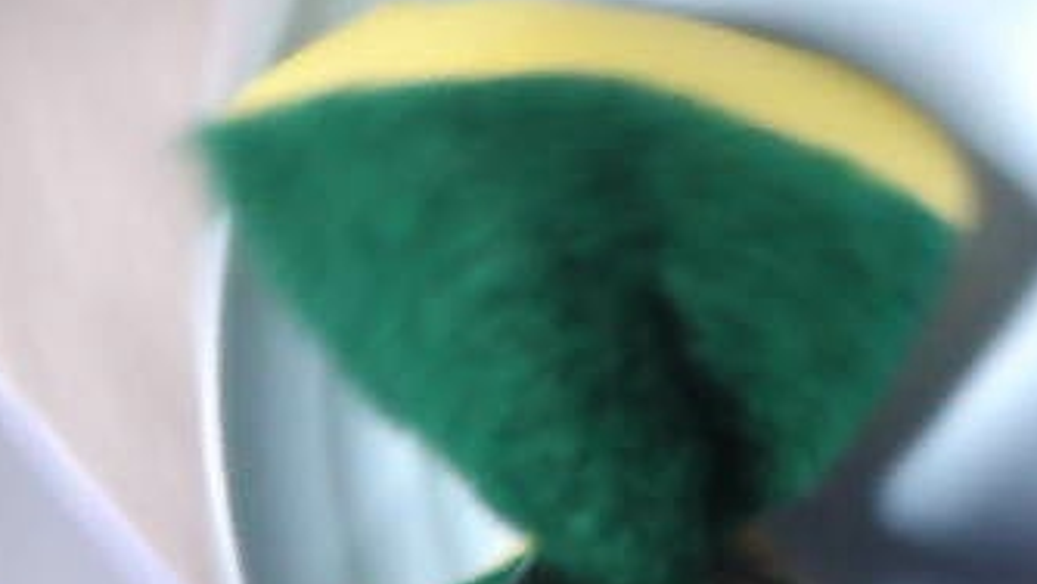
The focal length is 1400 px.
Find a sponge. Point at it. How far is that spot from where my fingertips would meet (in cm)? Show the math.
Where the fingertips would meet: pixel (647, 539), depth ≈ 13.4 cm
Sponge: pixel (628, 256), depth ≈ 12.9 cm
Ahead = object depth − fingertip depth = 12.9 − 13.4 = -0.5 cm
Right of the fingertips ≈ -0.2 cm
Down from the fingertips ≈ -2.7 cm
Total distance = √(ahead² + right² + down²) = √((-0.5)² + (-0.2)² + (-2.7)²) = 2.8 cm
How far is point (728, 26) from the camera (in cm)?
15.1
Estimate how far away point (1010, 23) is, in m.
0.14
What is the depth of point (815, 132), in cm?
13.9
